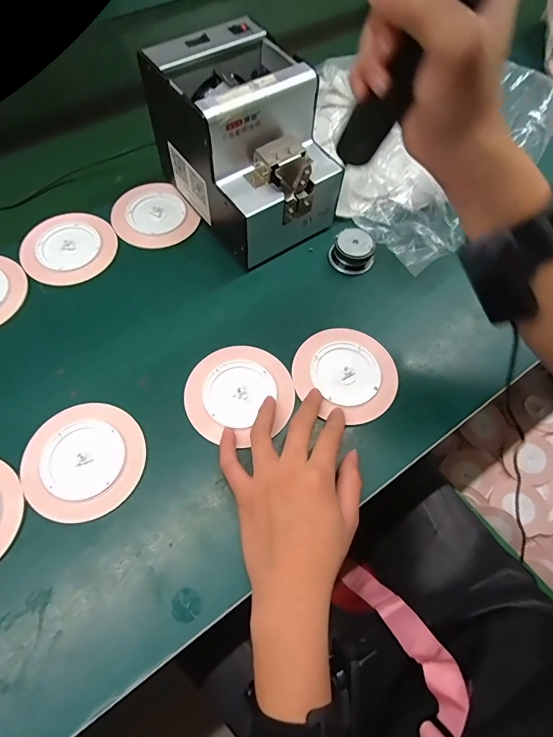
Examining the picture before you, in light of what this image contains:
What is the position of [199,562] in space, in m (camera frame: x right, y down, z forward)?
(-0.062, 0.156, 0.335)

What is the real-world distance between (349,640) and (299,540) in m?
0.102

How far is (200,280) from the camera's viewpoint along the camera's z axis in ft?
1.494

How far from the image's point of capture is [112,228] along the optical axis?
1.566ft

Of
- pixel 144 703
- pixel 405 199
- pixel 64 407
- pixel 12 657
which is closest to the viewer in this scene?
pixel 12 657

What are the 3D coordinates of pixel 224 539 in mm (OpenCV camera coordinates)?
(-43, 141, 343)

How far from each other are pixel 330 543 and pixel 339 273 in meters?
0.290

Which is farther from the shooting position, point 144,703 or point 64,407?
point 144,703

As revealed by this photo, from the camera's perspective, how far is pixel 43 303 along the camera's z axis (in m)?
0.437

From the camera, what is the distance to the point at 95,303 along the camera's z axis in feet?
1.436

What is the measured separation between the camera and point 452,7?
20.6cm

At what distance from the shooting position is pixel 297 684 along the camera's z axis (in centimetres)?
27.2

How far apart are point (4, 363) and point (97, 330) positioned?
9.1 cm

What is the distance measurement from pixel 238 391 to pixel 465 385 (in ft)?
0.724

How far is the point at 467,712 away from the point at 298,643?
0.560 ft

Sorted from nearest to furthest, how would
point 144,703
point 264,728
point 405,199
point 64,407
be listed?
point 264,728
point 64,407
point 405,199
point 144,703

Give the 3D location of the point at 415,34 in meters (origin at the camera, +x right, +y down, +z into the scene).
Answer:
(0.073, -0.174, 0.217)

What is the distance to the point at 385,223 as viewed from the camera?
474mm

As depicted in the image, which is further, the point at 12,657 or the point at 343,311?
the point at 343,311

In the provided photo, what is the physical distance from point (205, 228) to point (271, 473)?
0.986 feet

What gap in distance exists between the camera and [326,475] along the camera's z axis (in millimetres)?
318

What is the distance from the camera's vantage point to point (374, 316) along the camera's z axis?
17.73 inches

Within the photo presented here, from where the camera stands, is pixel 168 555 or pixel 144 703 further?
pixel 144 703
